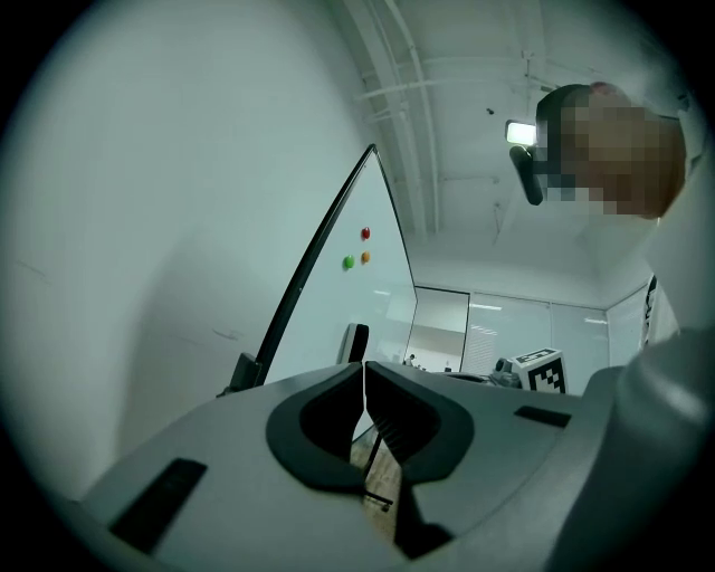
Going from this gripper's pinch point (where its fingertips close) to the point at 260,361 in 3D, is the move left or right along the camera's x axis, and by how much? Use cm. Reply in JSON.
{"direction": "left", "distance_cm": 14.2}

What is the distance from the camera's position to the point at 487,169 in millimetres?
1655

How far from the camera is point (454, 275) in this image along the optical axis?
2.464 m

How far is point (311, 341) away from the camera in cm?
28.9

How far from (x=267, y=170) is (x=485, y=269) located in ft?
9.705

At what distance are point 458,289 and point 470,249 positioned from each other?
80.3cm

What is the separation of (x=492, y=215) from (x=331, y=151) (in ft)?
8.722

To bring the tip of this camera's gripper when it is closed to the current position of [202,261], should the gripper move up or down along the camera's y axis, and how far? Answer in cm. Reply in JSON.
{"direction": "up", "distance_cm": 13.2}

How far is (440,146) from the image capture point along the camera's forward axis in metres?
1.672

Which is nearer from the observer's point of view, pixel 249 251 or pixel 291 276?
pixel 249 251

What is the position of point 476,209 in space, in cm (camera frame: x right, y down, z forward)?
(188.3, -119.8, 226.4)

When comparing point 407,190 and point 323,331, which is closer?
point 323,331

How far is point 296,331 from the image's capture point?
0.844 feet

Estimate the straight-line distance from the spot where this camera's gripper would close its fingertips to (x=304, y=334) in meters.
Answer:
0.195

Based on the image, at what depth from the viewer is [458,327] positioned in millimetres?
2280

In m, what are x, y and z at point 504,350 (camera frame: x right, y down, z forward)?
(1.934, 0.891, 1.751)

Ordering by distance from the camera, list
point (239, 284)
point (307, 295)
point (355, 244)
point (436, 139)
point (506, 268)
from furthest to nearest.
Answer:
1. point (506, 268)
2. point (436, 139)
3. point (239, 284)
4. point (355, 244)
5. point (307, 295)

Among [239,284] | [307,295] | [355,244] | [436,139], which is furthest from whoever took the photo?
[436,139]

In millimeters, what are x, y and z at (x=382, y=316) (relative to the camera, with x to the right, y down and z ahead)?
(87, 125, 623)

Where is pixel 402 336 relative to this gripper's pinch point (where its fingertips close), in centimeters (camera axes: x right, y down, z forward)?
(27.1, 29.0, 92.8)

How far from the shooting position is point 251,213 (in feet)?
2.071

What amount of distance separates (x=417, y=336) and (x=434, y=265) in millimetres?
1214

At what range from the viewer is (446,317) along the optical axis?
2.403m

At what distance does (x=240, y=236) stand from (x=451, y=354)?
9.533 ft

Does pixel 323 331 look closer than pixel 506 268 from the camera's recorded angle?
Yes

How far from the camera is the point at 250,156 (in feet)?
1.825

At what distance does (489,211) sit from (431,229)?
104.6cm
